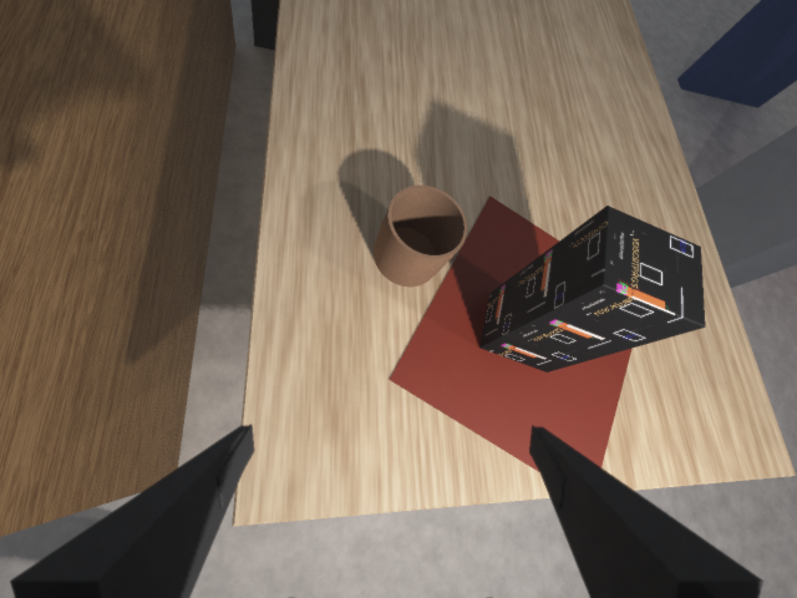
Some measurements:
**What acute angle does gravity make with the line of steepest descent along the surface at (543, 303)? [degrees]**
approximately 0°

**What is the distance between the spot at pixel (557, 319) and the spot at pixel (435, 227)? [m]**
approximately 0.177 m

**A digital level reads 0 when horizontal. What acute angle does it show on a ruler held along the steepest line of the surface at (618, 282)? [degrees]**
approximately 1°

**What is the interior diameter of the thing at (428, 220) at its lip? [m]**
approximately 0.075 m

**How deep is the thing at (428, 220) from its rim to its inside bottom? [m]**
approximately 0.075 m

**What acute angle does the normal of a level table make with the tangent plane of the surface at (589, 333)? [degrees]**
approximately 0°

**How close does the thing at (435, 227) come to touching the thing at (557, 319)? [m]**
approximately 0.067 m

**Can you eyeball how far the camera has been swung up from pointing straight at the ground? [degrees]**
approximately 25°

